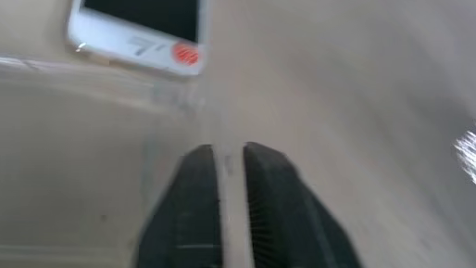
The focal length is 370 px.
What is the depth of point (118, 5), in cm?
14.1
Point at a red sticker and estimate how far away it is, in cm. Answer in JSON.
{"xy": [186, 55], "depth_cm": 14.7}
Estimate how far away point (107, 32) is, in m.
0.135
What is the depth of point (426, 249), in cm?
17.2
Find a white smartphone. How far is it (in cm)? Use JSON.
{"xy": [117, 8], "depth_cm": 14.0}
